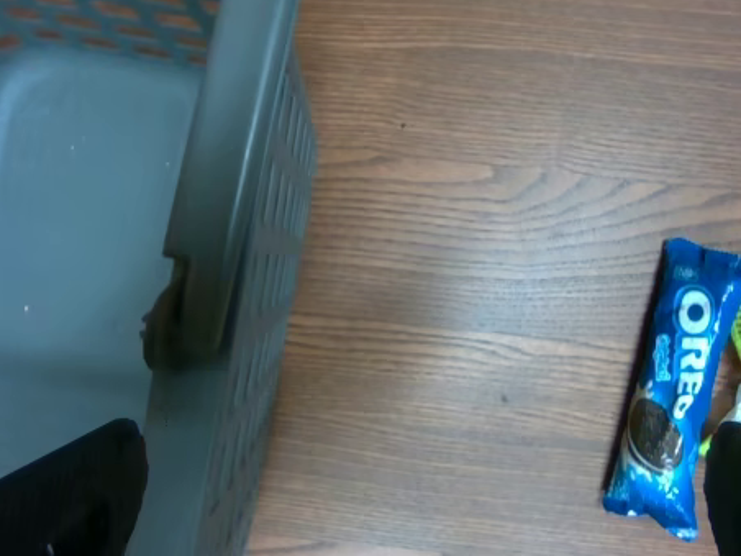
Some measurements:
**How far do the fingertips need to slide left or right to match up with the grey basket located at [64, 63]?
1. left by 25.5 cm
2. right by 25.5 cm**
1. left by 25.5 cm

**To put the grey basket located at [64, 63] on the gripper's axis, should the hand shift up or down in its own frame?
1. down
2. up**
2. up

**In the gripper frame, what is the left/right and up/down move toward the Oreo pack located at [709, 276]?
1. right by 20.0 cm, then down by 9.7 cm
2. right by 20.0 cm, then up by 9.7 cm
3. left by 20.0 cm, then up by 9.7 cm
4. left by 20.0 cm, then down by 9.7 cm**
1. right by 20.0 cm, then down by 9.7 cm

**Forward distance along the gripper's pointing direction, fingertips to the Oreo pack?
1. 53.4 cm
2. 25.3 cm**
2. 25.3 cm

